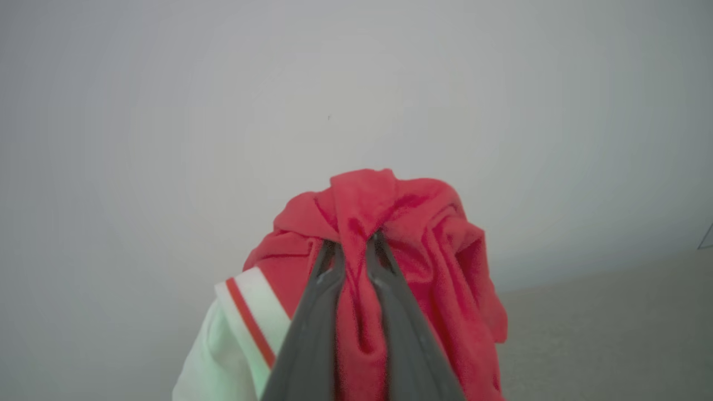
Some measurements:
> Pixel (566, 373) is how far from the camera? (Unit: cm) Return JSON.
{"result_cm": 34.3}
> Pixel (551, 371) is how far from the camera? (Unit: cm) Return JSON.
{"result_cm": 35.0}
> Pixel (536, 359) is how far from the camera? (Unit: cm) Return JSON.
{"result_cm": 36.8}
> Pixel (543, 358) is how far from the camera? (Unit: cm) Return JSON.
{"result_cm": 36.7}
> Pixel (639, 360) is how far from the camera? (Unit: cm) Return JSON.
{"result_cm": 33.3}
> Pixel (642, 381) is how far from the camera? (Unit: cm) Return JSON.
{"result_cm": 31.2}
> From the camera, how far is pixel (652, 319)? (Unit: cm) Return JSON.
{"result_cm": 37.4}
